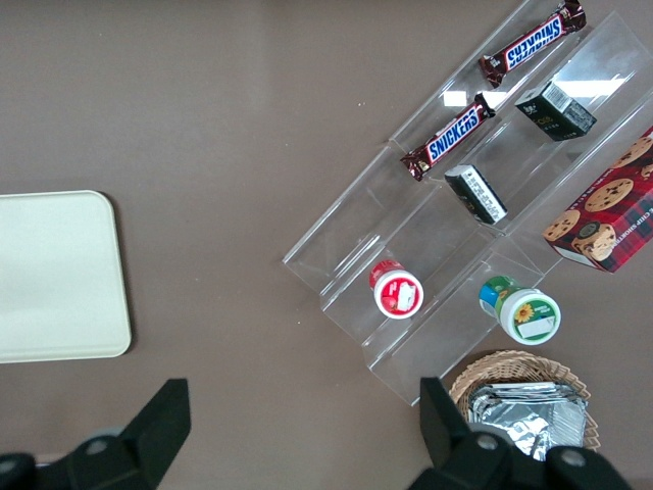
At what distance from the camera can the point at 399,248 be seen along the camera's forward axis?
1.971 ft

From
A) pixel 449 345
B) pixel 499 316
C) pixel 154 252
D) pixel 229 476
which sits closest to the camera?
pixel 499 316

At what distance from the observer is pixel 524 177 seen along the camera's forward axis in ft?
1.900

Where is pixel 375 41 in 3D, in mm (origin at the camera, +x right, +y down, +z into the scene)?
(60, -278, 562)

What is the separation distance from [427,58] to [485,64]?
3.69 inches

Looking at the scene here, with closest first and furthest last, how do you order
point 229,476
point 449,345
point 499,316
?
point 499,316 → point 449,345 → point 229,476

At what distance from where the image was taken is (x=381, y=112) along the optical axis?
57.7 cm

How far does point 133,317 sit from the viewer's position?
632 millimetres

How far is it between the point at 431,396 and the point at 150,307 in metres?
0.598

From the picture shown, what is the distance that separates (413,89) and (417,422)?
1.682 feet

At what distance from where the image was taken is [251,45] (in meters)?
0.566

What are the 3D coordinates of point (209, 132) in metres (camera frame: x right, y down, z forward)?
(-0.177, -0.158, 0.585)

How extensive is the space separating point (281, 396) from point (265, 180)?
343 mm

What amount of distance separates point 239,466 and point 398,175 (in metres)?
0.534

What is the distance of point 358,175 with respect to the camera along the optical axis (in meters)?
0.590

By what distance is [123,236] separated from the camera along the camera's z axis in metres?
0.613

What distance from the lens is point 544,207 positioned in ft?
1.903

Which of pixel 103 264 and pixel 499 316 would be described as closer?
pixel 499 316

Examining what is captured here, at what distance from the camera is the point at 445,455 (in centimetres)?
11.0

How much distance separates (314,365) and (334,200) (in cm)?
26.2

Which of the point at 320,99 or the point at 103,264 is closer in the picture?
the point at 320,99

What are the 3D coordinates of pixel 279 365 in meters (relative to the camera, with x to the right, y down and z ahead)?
(-0.085, 0.196, 0.640)

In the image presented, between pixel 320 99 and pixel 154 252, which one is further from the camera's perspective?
pixel 154 252
